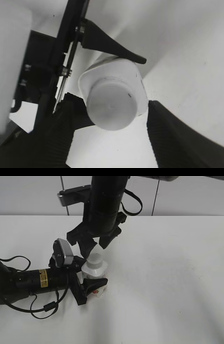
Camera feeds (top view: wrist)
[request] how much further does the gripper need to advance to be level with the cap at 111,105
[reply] Around 0.3 in forward.
